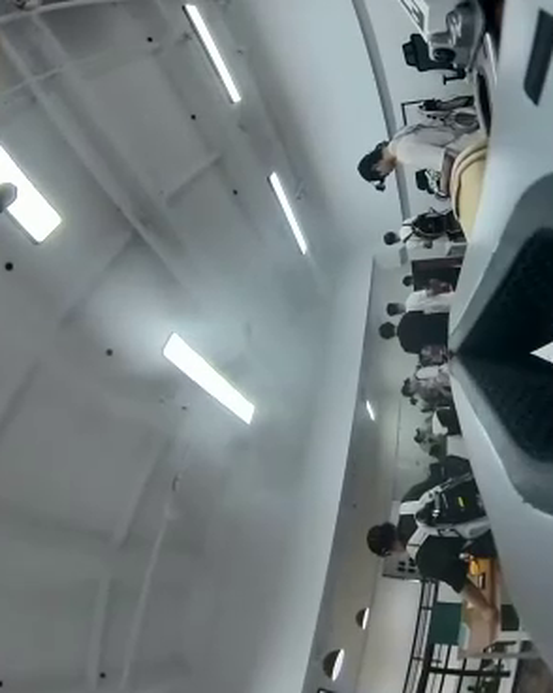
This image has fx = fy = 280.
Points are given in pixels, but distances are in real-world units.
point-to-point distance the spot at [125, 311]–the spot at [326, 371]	292 centimeters.
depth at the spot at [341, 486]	316 centimeters.
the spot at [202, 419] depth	338 centimeters.
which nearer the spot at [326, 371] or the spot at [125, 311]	The spot at [125, 311].
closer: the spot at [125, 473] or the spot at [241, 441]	The spot at [125, 473].
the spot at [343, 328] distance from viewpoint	472 centimeters.
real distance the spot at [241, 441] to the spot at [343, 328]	246 centimeters.
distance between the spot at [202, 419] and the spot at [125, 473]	111 centimeters.
